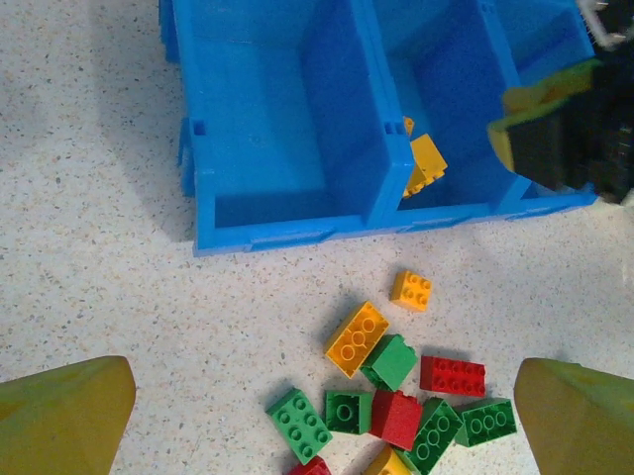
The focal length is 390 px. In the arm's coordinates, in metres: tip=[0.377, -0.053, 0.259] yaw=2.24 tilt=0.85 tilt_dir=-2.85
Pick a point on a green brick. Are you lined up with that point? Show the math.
Green brick: pixel (298, 423)
Going straight down, the gripper lands at: (203, 362)
Error right in the image ≈ 0.077 m
Error up in the image ≈ -0.047 m
Image right, in the arm's axes = (cos(yaw), sin(yaw)) = (cos(2.24), sin(2.24)) = (-0.620, 0.784)
Image up, in the arm's axes = (-sin(yaw), cos(yaw)) = (-0.784, -0.620)
Move = error right × image right + error up × image up = 0.077 × (-0.620, 0.784) + (-0.047) × (-0.784, -0.620) = (-0.011, 0.090) m
Target = tip + move = (0.377, -0.053) + (-0.011, 0.090) = (0.366, 0.037) m
Distance to move = √((-0.011)² + 0.090²) = 0.091 m
Lined up (within 0.02 m)? 0.091 ≥ 0.02, so no
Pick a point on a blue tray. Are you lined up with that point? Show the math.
Blue tray: pixel (302, 88)
Going straight down, the gripper lands at: (203, 362)
Error right in the image ≈ 0.075 m
Error up in the image ≈ 0.279 m
Image right, in the arm's axes = (cos(yaw), sin(yaw)) = (cos(2.24), sin(2.24)) = (-0.620, 0.784)
Image up, in the arm's axes = (-sin(yaw), cos(yaw)) = (-0.784, -0.620)
Move = error right × image right + error up × image up = 0.075 × (-0.620, 0.784) + 0.279 × (-0.784, -0.620) = (-0.265, -0.114) m
Target = tip + move = (0.377, -0.053) + (-0.265, -0.114) = (0.112, -0.167) m
Distance to move = √((-0.265)² + (-0.114)²) = 0.288 m
Lined up (within 0.02 m)? 0.288 ≥ 0.02, so no
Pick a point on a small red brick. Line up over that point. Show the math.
Small red brick: pixel (397, 413)
Going straight down, the gripper lands at: (203, 362)
Error right in the image ≈ 0.162 m
Error up in the image ≈ -0.040 m
Image right, in the arm's axes = (cos(yaw), sin(yaw)) = (cos(2.24), sin(2.24)) = (-0.620, 0.784)
Image up, in the arm's axes = (-sin(yaw), cos(yaw)) = (-0.784, -0.620)
Move = error right × image right + error up × image up = 0.162 × (-0.620, 0.784) + (-0.040) × (-0.784, -0.620) = (-0.069, 0.152) m
Target = tip + move = (0.377, -0.053) + (-0.069, 0.152) = (0.308, 0.099) m
Distance to move = √((-0.069)² + 0.152²) = 0.167 m
Lined up before moving (within 0.02 m)? 0.167 ≥ 0.02, so no
